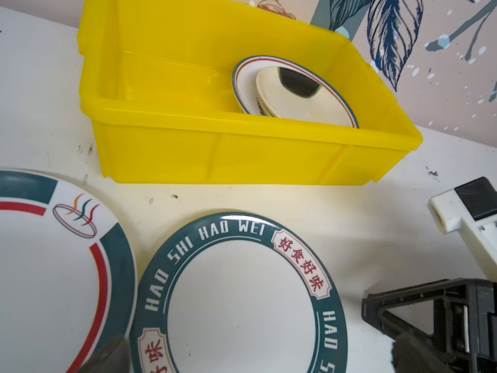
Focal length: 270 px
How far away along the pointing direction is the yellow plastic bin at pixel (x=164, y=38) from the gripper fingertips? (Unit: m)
Close to 0.370 metres.

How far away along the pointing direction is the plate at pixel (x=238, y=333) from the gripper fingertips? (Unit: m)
Close to 0.089 metres.

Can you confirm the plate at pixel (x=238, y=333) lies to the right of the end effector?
no

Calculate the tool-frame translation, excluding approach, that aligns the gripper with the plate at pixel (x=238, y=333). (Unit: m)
The alignment correction needed for the plate at pixel (x=238, y=333) in the gripper's own frame is 0.015 metres left and 0.108 metres down.

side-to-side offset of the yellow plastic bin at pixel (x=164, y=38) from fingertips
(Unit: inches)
5.1 inches left to line up with the yellow plastic bin at pixel (x=164, y=38).

